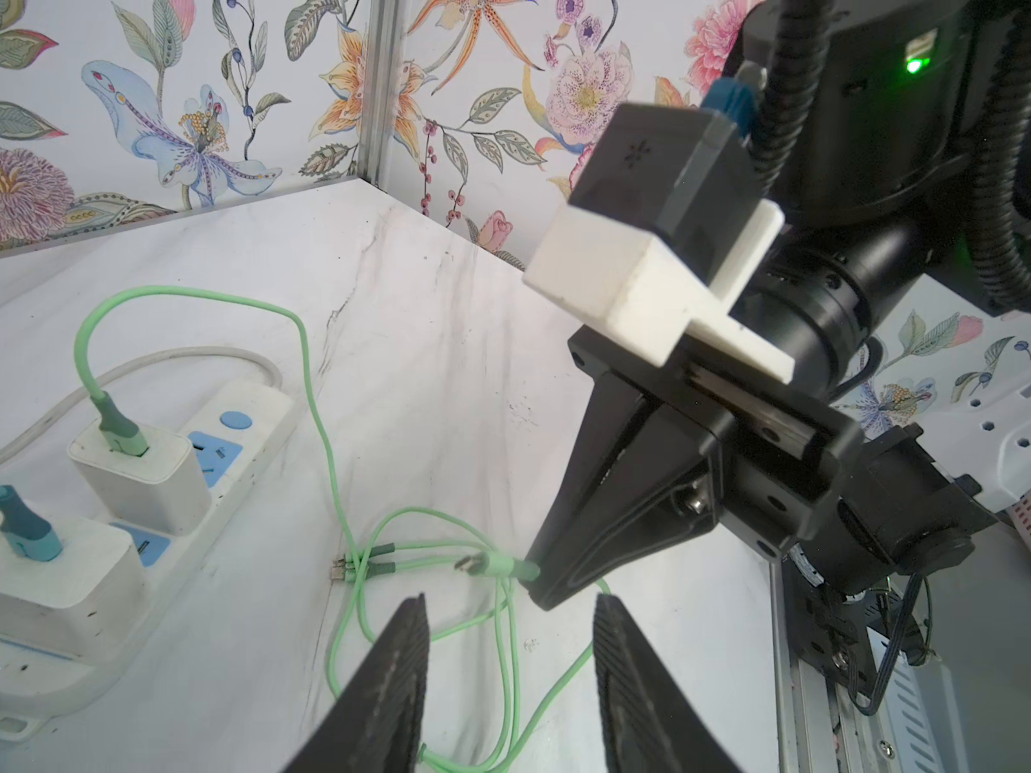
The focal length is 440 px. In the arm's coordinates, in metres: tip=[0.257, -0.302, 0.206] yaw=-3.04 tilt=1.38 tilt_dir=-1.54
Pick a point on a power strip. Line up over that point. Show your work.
Power strip: at (36, 683)
Going straight down, the gripper lands: below the image
Gap right in the image ≈ -0.160 m
Gap up in the image ≈ 0.026 m
Image right, in the arm's axes = (cos(yaw), sin(yaw)) = (cos(-3.04), sin(-3.04)) = (-0.995, -0.101)
Image up, in the arm's axes = (-sin(yaw), cos(yaw)) = (0.101, -0.995)
Move = gap right × image right + gap up × image up = -0.160 × (-0.995, -0.101) + 0.026 × (0.101, -0.995) = (0.162, -0.010) m
Target = tip + move = (0.257, -0.302) + (0.162, -0.010) = (0.419, -0.312) m
Length of the move = √(0.162² + (-0.010)²) = 0.162 m
Lined up to begin with (within 0.02 m)? 0.162 ≥ 0.02, so no
